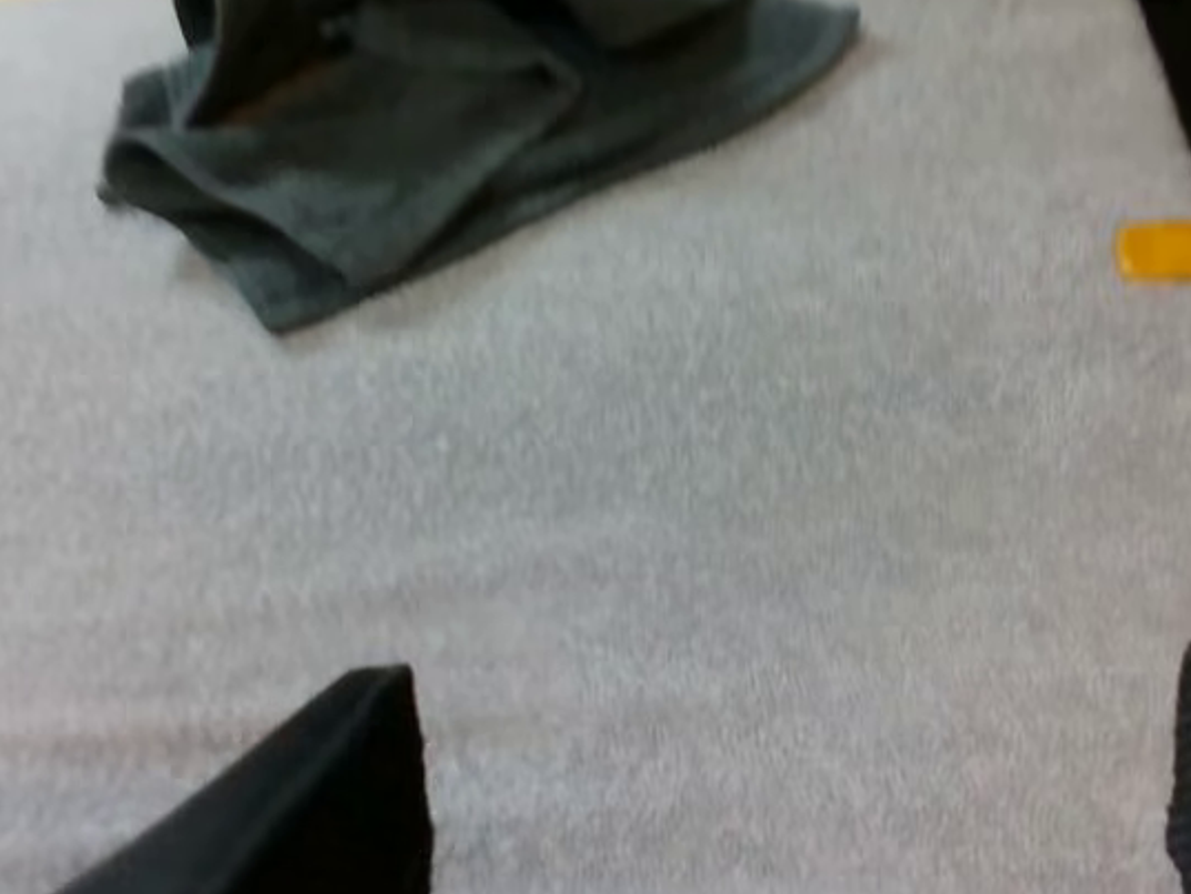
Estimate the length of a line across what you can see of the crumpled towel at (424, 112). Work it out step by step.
Actual size ≈ 25.6 cm
Opposite edges: (118, 112), (775, 112)
Size in pixels = 775 - 118 = 657 px
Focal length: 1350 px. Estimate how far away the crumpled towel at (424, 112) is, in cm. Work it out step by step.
Depth = focal length × actual size / size in pixels = 1350 × 25.6 / 657 = 52.6 cm
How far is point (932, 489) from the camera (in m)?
0.408
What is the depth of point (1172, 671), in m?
0.362
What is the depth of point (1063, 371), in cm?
43.2
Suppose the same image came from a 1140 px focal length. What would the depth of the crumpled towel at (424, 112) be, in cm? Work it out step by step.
Depth = focal length × actual size / size in pixels = 1140 × 25.6 / 657 = 44.4 cm
